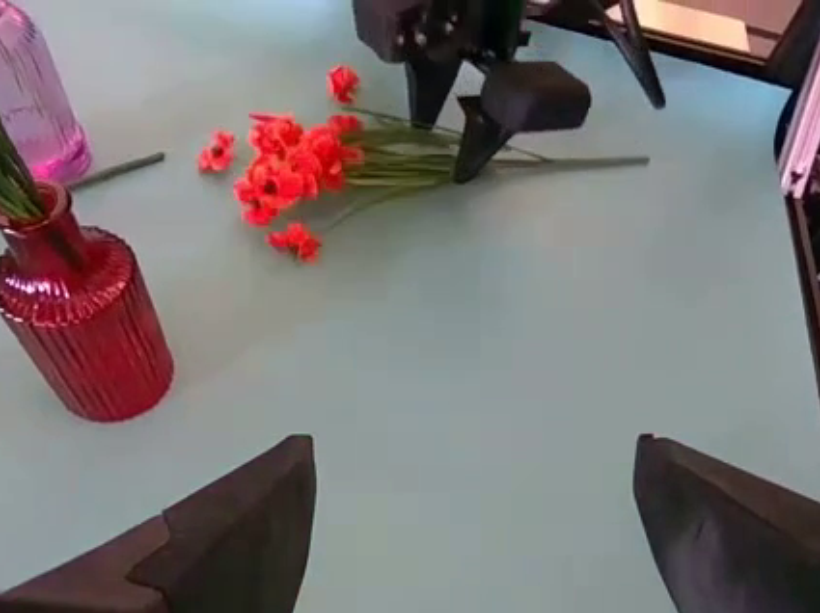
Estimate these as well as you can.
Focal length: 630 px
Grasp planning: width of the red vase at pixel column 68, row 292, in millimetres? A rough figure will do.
roughly 57 mm
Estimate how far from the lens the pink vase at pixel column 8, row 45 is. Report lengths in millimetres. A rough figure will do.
roughly 344 mm
